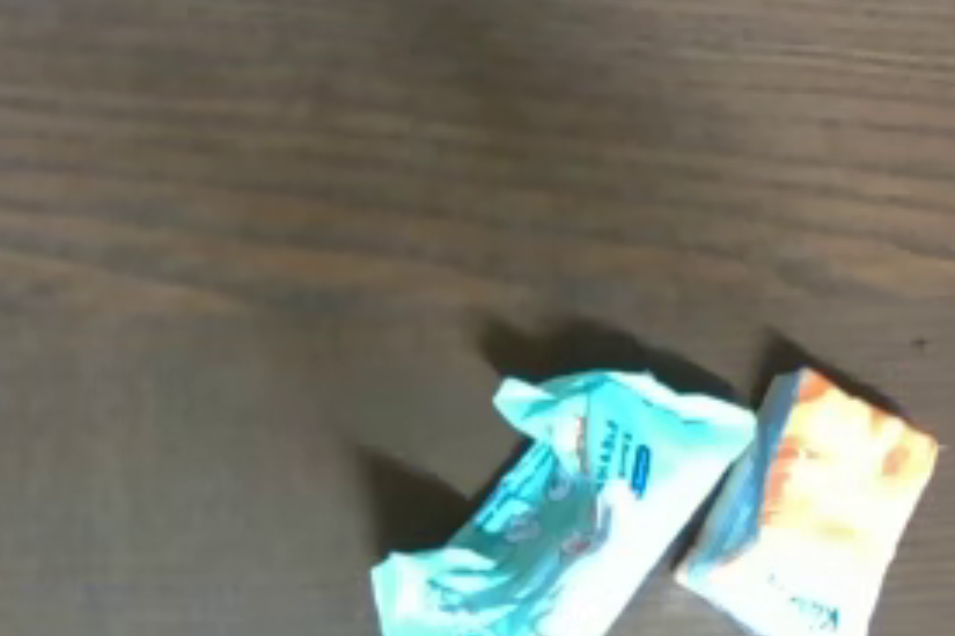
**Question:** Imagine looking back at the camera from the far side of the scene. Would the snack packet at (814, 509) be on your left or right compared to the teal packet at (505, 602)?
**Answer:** left

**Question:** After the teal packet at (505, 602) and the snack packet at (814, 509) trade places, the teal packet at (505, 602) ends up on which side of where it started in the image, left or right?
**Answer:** right

